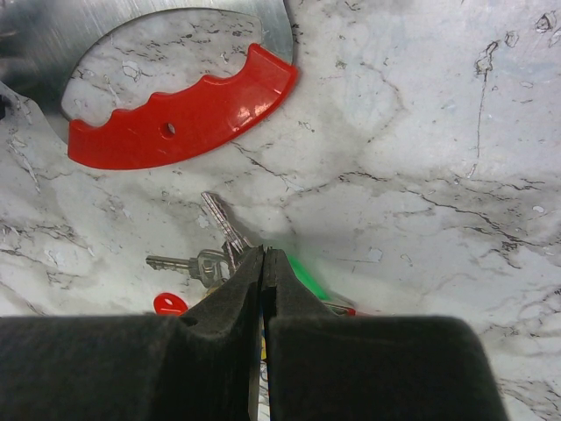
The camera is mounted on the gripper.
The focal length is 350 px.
- camera proximity the spot at (110, 173) vs the spot at (266, 104): the spot at (266, 104)
- depth reading for the spot at (466, 297): 151mm
- the spot at (493, 56)/the spot at (89, 38) farther from lens: the spot at (89, 38)
